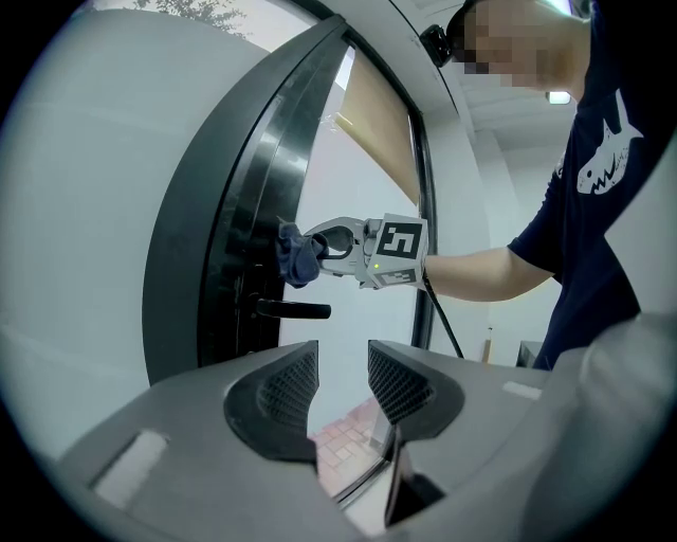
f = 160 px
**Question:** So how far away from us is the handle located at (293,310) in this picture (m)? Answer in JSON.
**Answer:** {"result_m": 0.21}

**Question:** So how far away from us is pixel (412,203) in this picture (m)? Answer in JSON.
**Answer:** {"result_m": 0.70}

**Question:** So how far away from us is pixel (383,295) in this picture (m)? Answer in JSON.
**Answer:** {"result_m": 0.51}

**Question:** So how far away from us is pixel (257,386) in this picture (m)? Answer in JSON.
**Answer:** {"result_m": 0.05}

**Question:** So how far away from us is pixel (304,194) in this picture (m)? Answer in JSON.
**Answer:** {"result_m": 0.30}

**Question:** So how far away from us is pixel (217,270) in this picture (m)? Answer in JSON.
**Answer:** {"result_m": 0.16}

